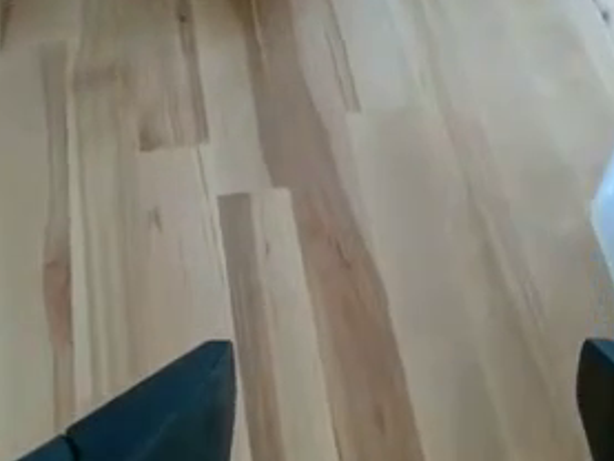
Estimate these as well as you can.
[INFO] the surface at (x=227, y=202) z distance from camera: 44.3 cm
[INFO] farthest of the surface at (x=455, y=302) and the surface at (x=220, y=428): the surface at (x=455, y=302)
[INFO] the surface at (x=457, y=413) depth (from camera): 38.2 cm
[INFO] depth reading for the surface at (x=47, y=295): 41.5 cm
[INFO] the surface at (x=519, y=362) to the surface at (x=227, y=202) dist: 19.6 cm
[INFO] measured depth of the surface at (x=546, y=371): 39.2 cm
